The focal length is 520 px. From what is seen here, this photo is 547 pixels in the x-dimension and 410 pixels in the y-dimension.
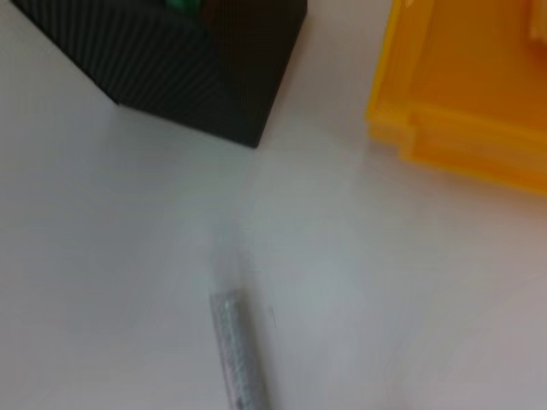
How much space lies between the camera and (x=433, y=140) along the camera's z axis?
0.585 ft

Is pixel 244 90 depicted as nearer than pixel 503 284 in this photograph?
Yes

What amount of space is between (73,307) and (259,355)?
0.273 feet

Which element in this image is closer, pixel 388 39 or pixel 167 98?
pixel 388 39

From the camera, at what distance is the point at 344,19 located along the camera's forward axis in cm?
24.0

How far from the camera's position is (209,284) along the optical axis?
0.222 meters

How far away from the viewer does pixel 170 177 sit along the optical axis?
23.3 cm

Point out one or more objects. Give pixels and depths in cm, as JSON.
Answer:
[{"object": "pen holder", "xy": [172, 51], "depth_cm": 15.4}]

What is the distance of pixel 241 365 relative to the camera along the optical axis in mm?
204

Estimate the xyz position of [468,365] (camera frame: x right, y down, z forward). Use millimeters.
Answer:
(76, 63, 208)

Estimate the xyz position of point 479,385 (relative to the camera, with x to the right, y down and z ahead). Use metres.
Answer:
(0.079, 0.071, 0.206)

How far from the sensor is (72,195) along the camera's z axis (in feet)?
0.772

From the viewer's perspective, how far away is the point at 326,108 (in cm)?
23.3

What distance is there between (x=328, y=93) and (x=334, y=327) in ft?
0.339

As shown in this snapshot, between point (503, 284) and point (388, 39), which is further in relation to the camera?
point (503, 284)

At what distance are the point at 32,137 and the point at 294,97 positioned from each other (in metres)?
0.123

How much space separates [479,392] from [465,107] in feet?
0.386

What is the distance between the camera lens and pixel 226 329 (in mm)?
208
